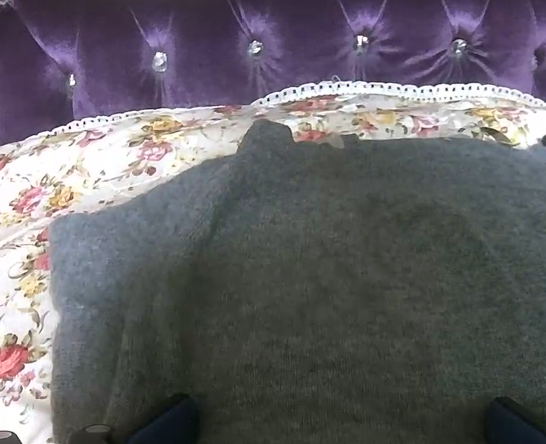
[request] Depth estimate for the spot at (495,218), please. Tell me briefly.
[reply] Maybe 0.193 meters.
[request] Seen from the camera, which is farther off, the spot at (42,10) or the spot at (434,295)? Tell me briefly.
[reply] The spot at (42,10) is more distant.
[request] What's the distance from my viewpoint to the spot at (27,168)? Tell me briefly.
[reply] Estimated at 0.295 meters.
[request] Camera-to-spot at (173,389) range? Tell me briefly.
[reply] 0.135 meters from the camera.
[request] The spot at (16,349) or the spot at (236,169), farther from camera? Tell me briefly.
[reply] The spot at (236,169), by depth.
